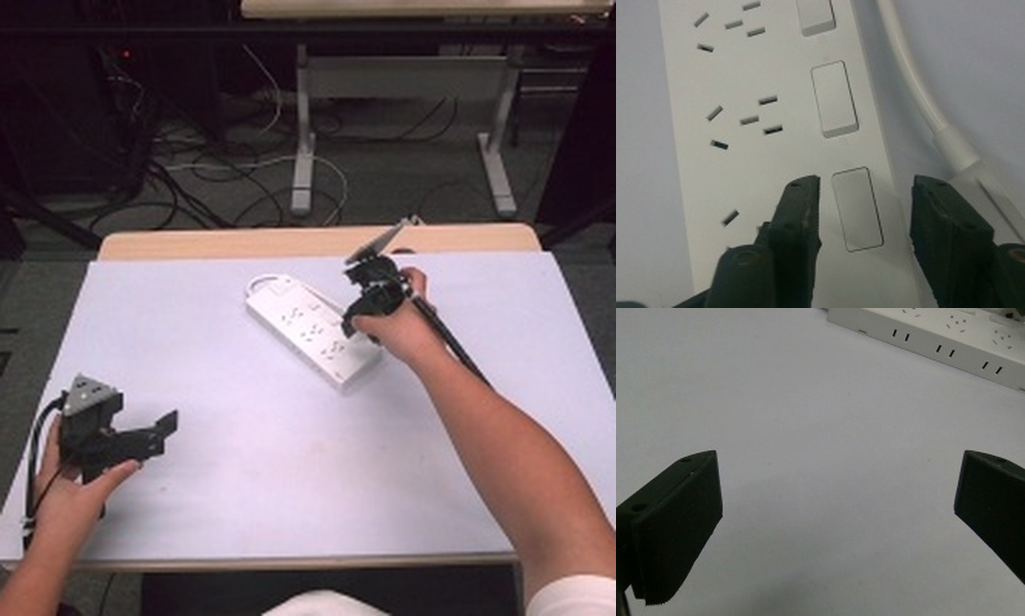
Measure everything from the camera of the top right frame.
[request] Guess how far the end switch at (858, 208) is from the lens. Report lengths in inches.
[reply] The range from the camera to the end switch at (858, 208) is 4.9 inches.
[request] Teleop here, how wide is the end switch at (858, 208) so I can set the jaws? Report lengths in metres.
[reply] The estimated width of the end switch at (858, 208) is 0.014 metres.
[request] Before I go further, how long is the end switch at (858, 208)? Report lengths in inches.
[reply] The longest measurement of the end switch at (858, 208) is around 1.2 inches.
